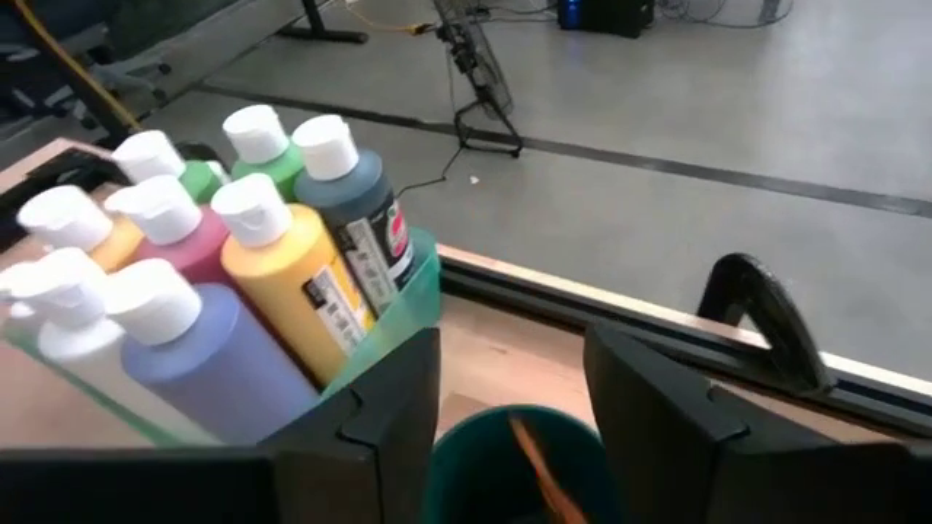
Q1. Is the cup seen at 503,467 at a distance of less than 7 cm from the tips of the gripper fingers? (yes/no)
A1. No.

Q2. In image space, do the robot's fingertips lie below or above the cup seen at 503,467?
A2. Above.

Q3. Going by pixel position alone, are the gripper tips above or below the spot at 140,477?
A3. Above.

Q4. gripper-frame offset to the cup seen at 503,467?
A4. 0.1 cm right, then 10.1 cm down, then 6.6 cm forward.

